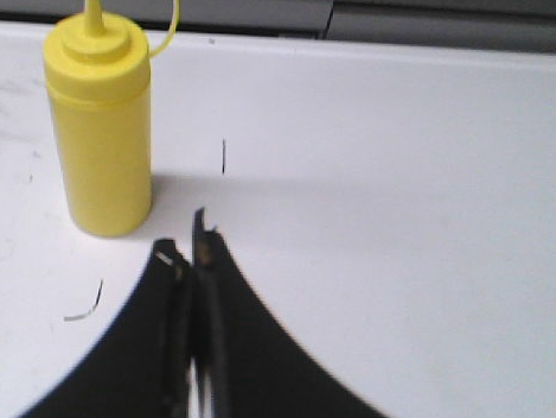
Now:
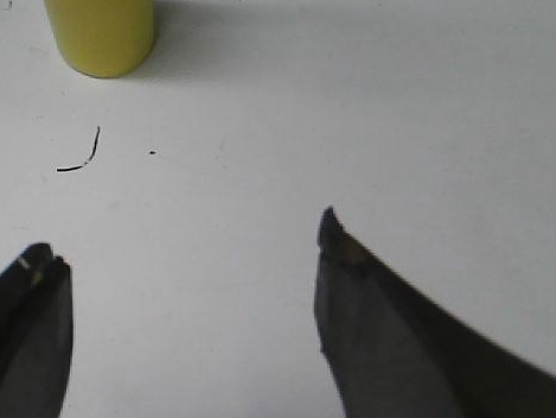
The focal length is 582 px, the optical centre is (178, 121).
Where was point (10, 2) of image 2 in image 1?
[30, 177]
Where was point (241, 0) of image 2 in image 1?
[224, 174]
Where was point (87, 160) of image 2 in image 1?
[91, 309]
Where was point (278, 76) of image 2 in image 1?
[254, 237]
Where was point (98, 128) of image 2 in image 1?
[102, 281]
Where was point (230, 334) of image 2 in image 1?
out of view
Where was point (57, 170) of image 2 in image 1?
[64, 318]
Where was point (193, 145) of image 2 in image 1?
hidden
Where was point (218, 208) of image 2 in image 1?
hidden
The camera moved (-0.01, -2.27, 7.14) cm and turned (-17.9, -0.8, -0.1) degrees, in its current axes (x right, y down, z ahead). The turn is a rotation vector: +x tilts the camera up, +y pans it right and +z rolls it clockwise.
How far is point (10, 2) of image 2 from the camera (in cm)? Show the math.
Same point in image 1: (30, 177)
Lens distortion: small
Corrected for the turn = (30, 177) rotated by (17.9, 0.8, 0.1) degrees = (36, -7)
Disparity in x = 36 - 10 = 26 px
Pixels from centre = 36 - 178 = -142 px
Depth = (focal length * move right - pixels from centre * move ahead) / disparity = (582 * (-0.01) - (-142) * 7.14) / 26 = (-5.82 - (-1013.88)) / 26 = 1008.06 / 26 = 38.8 cm
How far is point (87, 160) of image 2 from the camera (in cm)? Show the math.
Same point in image 1: (91, 309)
Lens distortion: small
Corrected for the turn = (91, 309) rotated by (17.9, 0.8, 0.1) degrees = (103, 121)
Disparity in y = 121 - 160 = -39 px
Pixels from centre = 121 - 121 = 0 px
Depth = (focal length * move down - pixels from centre * move ahead) / disparity = (582 * (-2.27) - 0 * 7.14) / (-39) = (-1321.14 - 0) / (-39) = -1321.14 / (-39) = 33.9 cm
